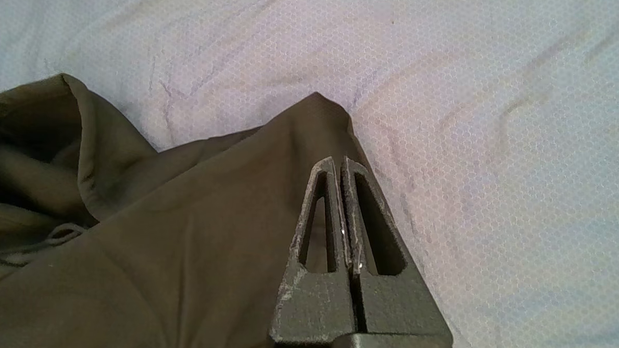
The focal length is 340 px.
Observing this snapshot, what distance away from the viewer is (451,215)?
1.162ft

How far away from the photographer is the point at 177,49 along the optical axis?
43.3cm

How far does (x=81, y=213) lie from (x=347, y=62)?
339mm

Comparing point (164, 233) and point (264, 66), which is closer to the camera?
point (164, 233)

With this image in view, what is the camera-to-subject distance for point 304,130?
0.325 m

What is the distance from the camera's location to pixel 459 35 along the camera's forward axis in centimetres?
39.1

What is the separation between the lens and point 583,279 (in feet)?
1.070

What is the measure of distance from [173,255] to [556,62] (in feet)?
1.519

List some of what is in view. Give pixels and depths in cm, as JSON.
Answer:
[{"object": "sheet", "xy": [494, 116], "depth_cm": 36.7}]

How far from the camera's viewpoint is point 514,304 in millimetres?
329

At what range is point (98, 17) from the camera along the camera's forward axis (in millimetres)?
460

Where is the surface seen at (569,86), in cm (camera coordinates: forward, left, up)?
(36.5, -28.8, 9.7)

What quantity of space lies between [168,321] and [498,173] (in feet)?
1.227

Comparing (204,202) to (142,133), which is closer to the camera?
(204,202)

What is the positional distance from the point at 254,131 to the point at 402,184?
17.3 centimetres

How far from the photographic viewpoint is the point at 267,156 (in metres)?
0.332

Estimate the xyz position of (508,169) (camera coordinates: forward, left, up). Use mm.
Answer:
(355, -213, 4)
